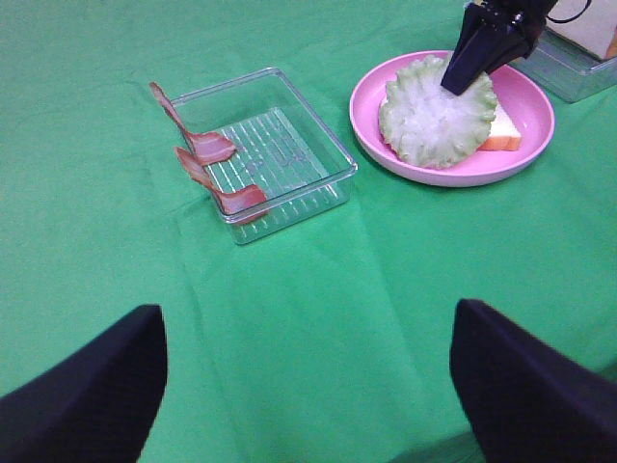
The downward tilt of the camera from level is 52°.
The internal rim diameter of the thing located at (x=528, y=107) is 20.0 cm.
